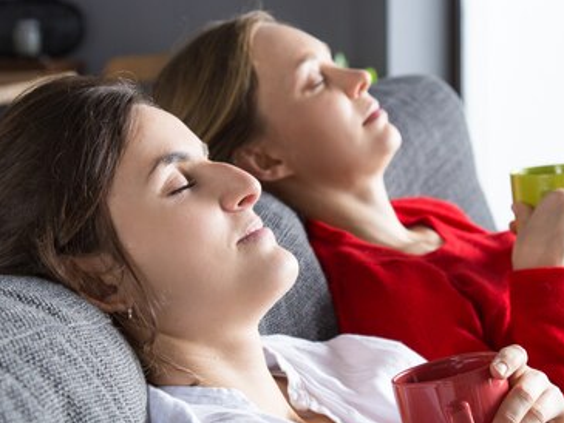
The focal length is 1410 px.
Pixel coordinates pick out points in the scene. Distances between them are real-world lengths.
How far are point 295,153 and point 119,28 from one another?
4125 mm

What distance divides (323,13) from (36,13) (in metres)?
1.22

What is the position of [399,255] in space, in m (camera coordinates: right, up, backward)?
(0.16, -0.06, -1.86)

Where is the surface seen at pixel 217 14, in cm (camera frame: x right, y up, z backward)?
(-26, 80, -577)

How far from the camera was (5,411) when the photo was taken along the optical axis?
88 cm

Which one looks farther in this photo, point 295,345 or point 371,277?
point 371,277

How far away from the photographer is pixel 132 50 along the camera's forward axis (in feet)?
19.5

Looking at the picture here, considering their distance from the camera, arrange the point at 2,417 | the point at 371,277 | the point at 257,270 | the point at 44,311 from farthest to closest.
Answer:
the point at 371,277, the point at 257,270, the point at 44,311, the point at 2,417

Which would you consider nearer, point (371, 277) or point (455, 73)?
point (371, 277)

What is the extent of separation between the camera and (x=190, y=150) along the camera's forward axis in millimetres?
1292

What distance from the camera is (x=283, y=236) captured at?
5.68 feet

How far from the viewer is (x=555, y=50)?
452 cm

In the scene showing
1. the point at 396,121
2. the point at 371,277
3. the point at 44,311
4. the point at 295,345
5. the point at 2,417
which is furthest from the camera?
the point at 396,121

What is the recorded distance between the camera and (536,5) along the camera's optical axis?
4.59m

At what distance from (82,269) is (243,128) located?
76cm

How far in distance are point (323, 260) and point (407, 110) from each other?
728 millimetres

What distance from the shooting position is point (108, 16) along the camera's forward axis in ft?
19.4

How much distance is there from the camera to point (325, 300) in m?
1.81

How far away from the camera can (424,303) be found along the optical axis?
1.78 meters

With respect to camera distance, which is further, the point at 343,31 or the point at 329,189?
the point at 343,31

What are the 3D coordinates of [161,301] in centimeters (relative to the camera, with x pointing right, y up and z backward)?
(-10, -8, -122)

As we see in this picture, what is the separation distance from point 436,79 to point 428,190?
42cm

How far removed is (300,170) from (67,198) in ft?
2.52
